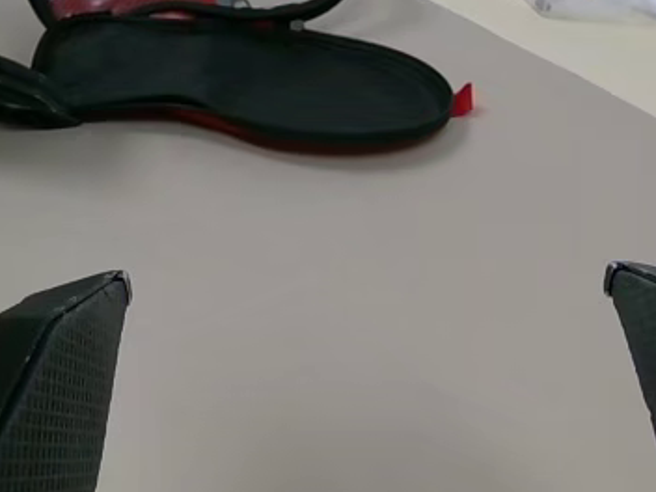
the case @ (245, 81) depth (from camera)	0.480 m.
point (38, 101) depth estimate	0.405 m.
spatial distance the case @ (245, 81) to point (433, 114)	0.125 m.
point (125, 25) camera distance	0.508 m.
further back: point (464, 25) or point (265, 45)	Point (464, 25).
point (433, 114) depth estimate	0.477 m.
